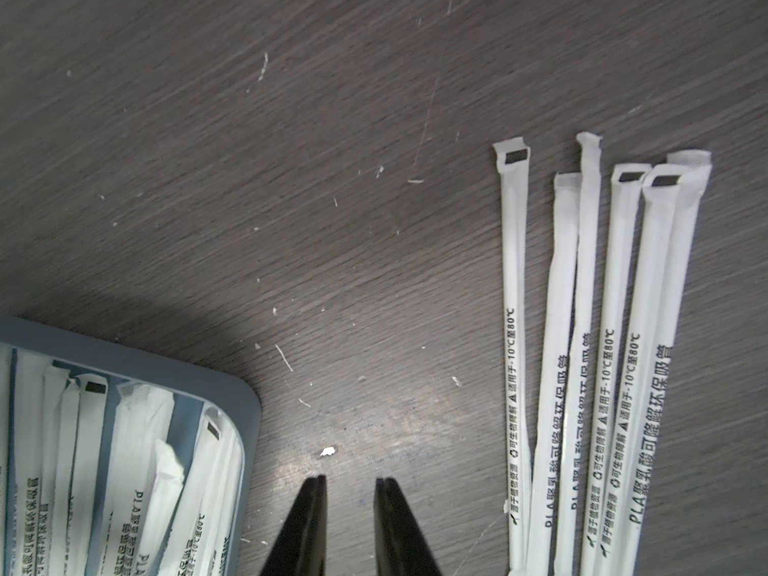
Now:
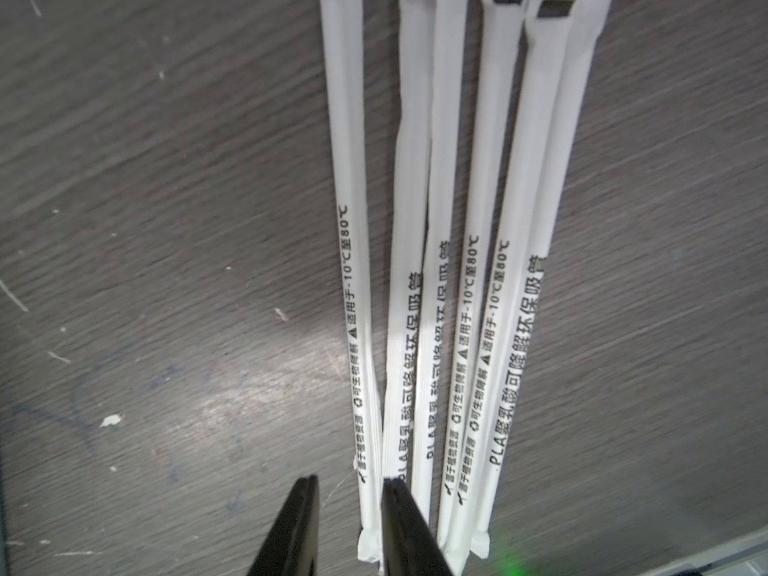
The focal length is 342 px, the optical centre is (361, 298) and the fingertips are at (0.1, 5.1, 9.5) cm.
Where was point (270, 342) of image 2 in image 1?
[446, 401]
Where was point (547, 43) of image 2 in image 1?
[661, 202]
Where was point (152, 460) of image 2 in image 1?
[350, 485]
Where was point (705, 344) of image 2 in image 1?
out of view
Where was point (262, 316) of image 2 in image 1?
[442, 381]
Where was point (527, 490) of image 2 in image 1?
[668, 555]
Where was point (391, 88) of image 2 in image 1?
[545, 232]
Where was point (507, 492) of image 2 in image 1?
[647, 555]
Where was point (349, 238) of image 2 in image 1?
[514, 330]
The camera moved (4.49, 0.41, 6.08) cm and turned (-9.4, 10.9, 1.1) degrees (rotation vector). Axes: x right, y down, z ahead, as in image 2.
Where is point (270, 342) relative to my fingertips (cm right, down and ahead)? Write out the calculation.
In image 1: (446, 401)
Lens distortion: small
Without the rotation = (446, 401) rotated by (9.4, -10.9, -1.1) degrees = (379, 339)
Parallax in x = 379 - 270 = 109 px
Pixels from centre = 379 - 361 = 18 px
Depth = (focal length · move right - pixels from centre · move ahead) / parallax = (342 · 4.49 - 18 · 6.08) / 109 = (1535.58 - 109.44) / 109 = 1426.14 / 109 = 13.1 cm
Right of the camera = (x - centre x) · depth / focal length = (270 - 361) · 13.1 / 342 = -3.5 cm
Down from the camera = (y - centre y) · depth / focal length = (342 - 298) · 13.1 / 342 = 1.7 cm
Offset = (right, down, depth) - fingertips = (-3.5, 1.7, 13.1) - (0.1, 5.1, 9.5) = (-3.6, -3.4, 3.6) cm
If I closed now, would that point be between the fingertips? no
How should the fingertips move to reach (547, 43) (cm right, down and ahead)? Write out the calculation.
In image 1: (661, 202)
Lens distortion: small
Without the rotation = (661, 202) rotated by (9.4, -10.9, -1.1) degrees = (572, 151)
Parallax in y = 151 - 43 = 108 px
Pixels from centre = 151 - 298 = -147 px
Depth = (focal length · move down - pixels from centre · move ahead) / parallax = (342 · 0.41 - (-147) · 6.08) / 108 = (140.22 - (-893.76)) / 108 = 1033.98 / 108 = 9.6 cm
Right of the camera ≈ 5.2 cm
Down from the camera ≈ -6.6 cm
Offset = (right, down, depth) - fingertips = (5.2, -6.6, 9.6) - (0.1, 5.1, 9.5) = (5.1, -11.7, 0.1) cm
If I closed now, would that point be between the fingertips? no
